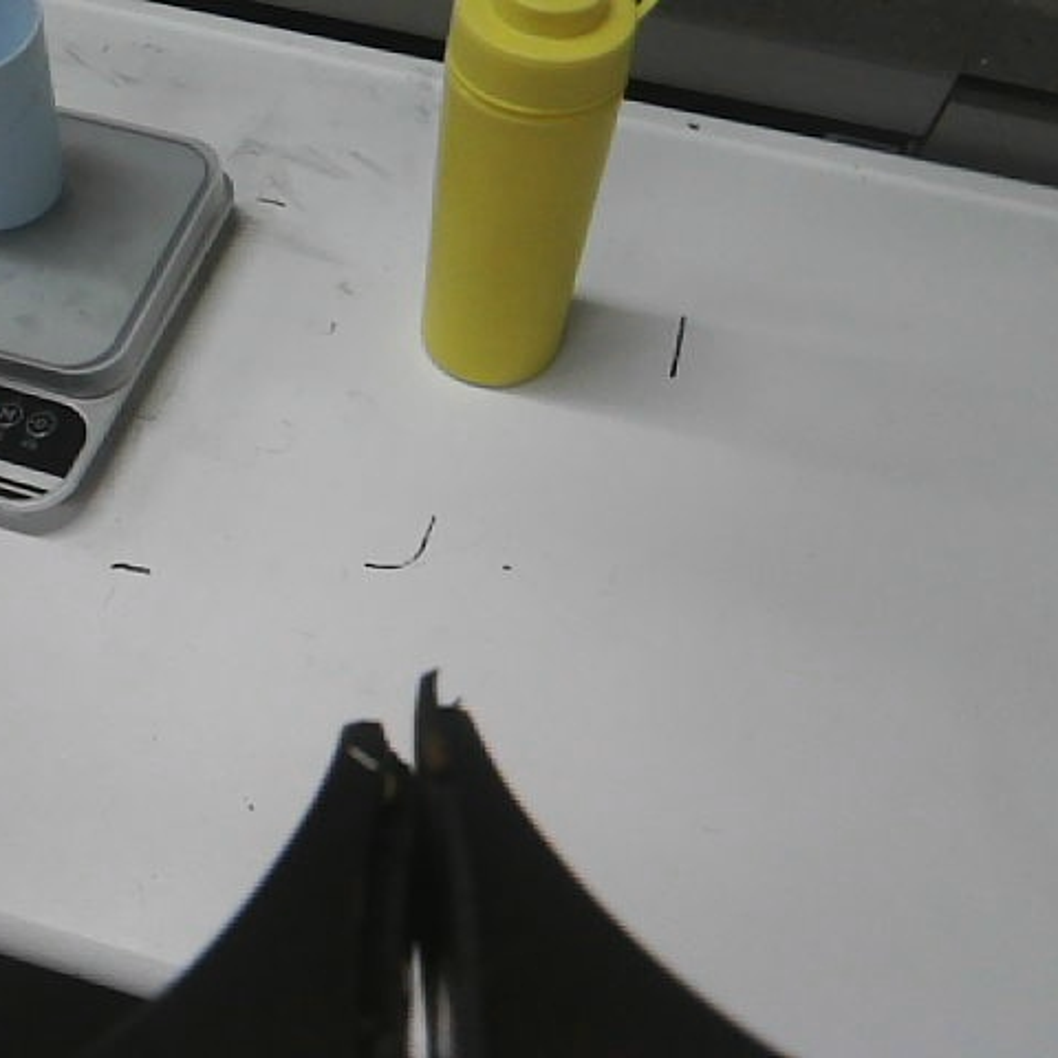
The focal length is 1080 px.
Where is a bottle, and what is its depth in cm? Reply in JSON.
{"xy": [536, 67], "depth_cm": 34.6}
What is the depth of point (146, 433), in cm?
46.0
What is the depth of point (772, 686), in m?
0.408
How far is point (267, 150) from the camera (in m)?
0.560
